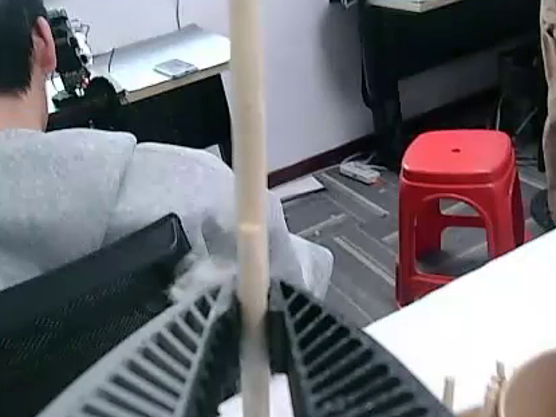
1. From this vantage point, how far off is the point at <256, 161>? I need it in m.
0.125 m or so.
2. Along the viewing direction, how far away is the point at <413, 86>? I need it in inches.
That's 98.0 in.
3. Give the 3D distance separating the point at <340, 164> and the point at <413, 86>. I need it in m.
About 0.446 m apart.
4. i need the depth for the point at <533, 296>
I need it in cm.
Roughly 57.3 cm.
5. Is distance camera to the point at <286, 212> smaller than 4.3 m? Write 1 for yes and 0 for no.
1
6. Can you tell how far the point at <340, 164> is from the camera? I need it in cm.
Maybe 247.0 cm.
